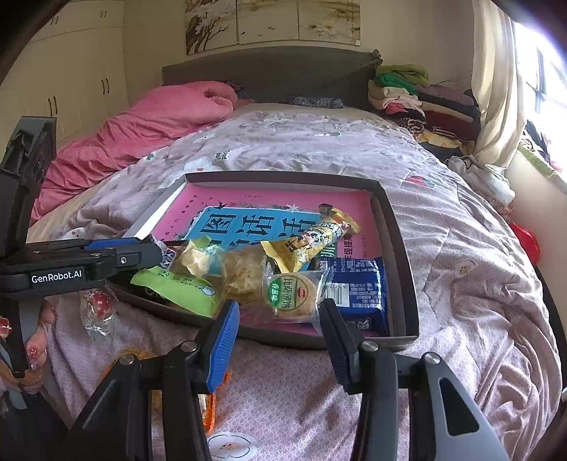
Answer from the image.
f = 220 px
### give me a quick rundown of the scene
An open box of packaged snacks sits on a bed with a light patterned sheet, and a couple more wrapped items lie outside it. Black gripper parts with blue bits reach in from the bottom and left. Behind are a dark headboard, a pink bundle of bedding and a pile of folded clothes near a window.

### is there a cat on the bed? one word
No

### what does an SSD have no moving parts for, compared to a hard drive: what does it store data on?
Flash memory chips

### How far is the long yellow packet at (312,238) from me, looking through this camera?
Around 0.188m.

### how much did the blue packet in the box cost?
Can't tell the price from the photo.

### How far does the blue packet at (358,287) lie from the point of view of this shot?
Around 0.156m.

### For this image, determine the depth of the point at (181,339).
Around 0.150m.

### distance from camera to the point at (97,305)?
Around 0.137m.

